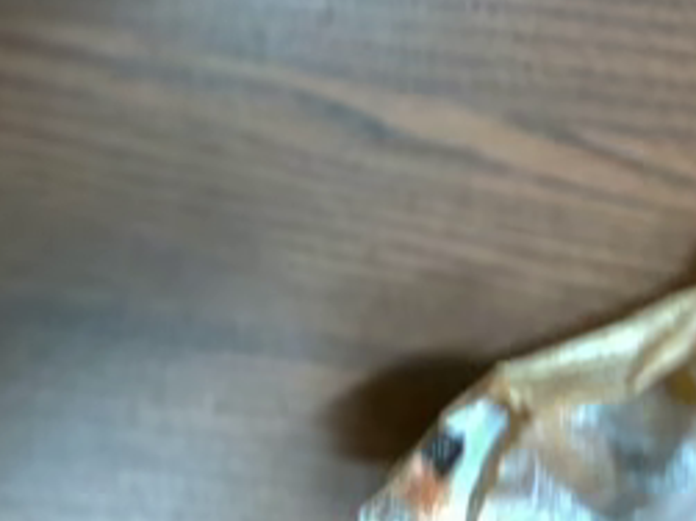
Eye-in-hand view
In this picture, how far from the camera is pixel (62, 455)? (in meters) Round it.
The estimated depth of pixel (62, 455) from the camera is 0.26 meters.

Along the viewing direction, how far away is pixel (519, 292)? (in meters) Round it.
The z-distance from the camera to pixel (519, 292) is 0.28 meters.

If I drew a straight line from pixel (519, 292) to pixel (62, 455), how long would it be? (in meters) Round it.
In the real scene, pixel (519, 292) and pixel (62, 455) are separated by 0.14 meters, point to point.

